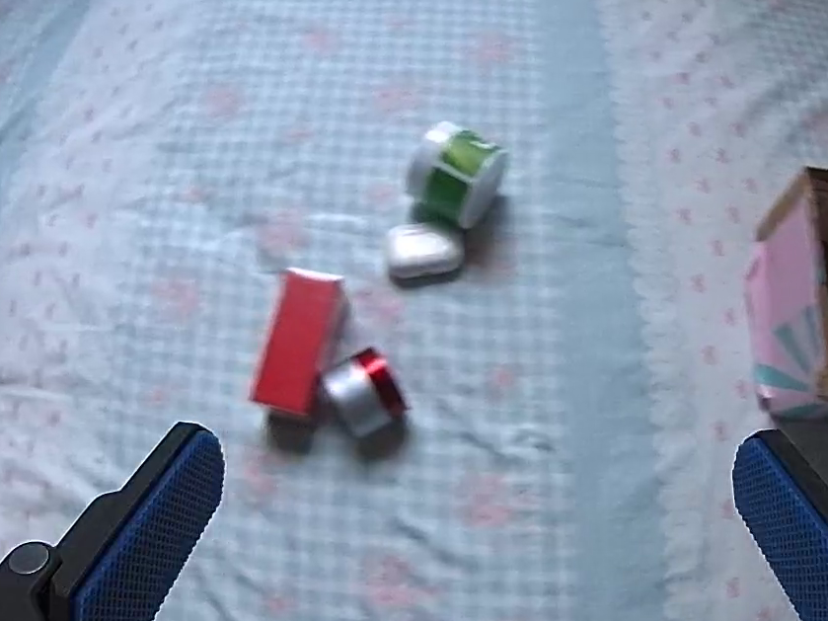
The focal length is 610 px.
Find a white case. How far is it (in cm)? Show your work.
Pixel: (422, 254)
Edges: (385, 253), (465, 253)
Span in the image = 465 − 385 = 80 px
True span ≈ 6.1 cm
Distance = focal length × true span / span in the image = 610 × 6.1 / 80 = 46.5 cm
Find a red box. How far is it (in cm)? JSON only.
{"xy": [298, 341], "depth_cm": 40.4}
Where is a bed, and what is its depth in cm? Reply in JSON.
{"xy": [186, 49], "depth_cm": 55.4}
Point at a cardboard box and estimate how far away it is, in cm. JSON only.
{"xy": [784, 286], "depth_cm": 42.1}
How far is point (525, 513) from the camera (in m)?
0.395
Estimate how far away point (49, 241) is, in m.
0.458
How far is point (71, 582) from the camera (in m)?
0.061
